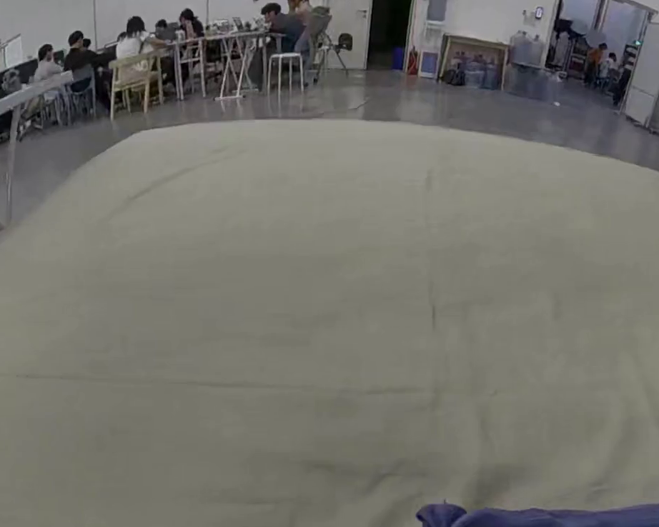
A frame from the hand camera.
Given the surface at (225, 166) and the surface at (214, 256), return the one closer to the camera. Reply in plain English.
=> The surface at (214, 256) is closer to the camera.
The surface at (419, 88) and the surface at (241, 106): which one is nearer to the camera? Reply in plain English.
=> Going with the surface at (241, 106).
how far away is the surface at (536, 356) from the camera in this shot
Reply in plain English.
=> 322 mm from the camera.
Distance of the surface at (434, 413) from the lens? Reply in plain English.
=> 281 mm.
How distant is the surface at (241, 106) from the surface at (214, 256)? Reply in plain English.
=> roughly 4142 mm
